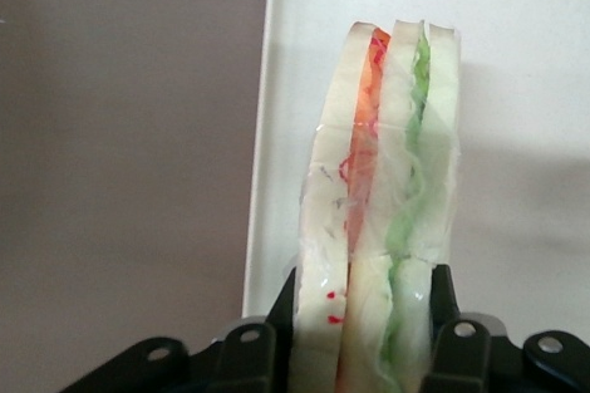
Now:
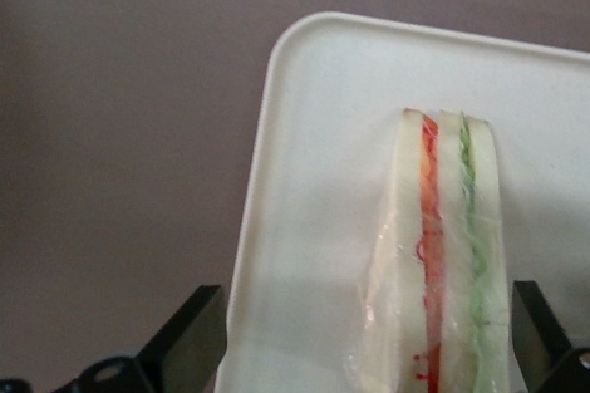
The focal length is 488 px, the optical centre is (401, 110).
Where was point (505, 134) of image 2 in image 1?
[486, 50]
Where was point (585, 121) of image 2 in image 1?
[556, 33]
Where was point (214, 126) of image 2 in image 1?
[219, 60]
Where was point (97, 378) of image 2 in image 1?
on the gripper
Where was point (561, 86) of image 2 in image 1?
[534, 2]
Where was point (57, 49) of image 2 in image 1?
out of view
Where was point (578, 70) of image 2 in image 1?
out of view
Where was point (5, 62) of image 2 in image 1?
[10, 12]
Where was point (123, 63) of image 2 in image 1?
[126, 6]
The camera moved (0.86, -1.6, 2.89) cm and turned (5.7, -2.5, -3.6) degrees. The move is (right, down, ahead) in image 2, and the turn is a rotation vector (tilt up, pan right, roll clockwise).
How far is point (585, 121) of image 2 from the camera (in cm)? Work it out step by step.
Match in image 1: (556, 33)
Lens distortion: small
Without the rotation = (556, 33) rotated by (-5.7, 2.5, 3.6) degrees = (581, 92)
Parallax in y = 92 − 121 = -29 px
Pixels from centre = 92 − 110 = -18 px
Depth = (focal length × move down − pixels from centre × move ahead) ÷ parallax = (488 × (-1.6) − (-18) × 2.89) ÷ (-29) = (-780.8 − (-52.02)) ÷ (-29) = -728.78 ÷ (-29) = 25.1 cm
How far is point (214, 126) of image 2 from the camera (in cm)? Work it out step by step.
Match in image 1: (219, 60)
Lens distortion: small
Without the rotation = (219, 60) rotated by (-5.7, 2.5, 3.6) degrees = (246, 99)
Parallax in x = 246 − 214 = 32 px
Pixels from centre = 246 − 401 = -155 px
Depth = (focal length × move right − pixels from centre × move ahead) ÷ parallax = (488 × 0.86 − (-155) × 2.89) ÷ 32 = (419.68 − (-447.95)) ÷ 32 = 867.63 ÷ 32 = 27.1 cm
